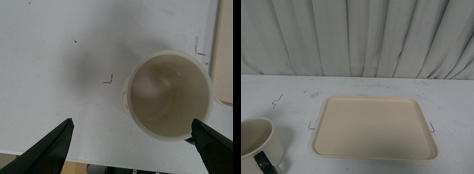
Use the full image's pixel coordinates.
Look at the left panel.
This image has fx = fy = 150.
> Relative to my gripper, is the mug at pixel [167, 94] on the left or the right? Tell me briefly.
The mug at pixel [167, 94] lies to the gripper's right.
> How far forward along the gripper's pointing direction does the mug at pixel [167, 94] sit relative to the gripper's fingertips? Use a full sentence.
Ignoring sideways offset, the mug at pixel [167, 94] is ahead of the fingertips along the tool axis by 11.9 centimeters.
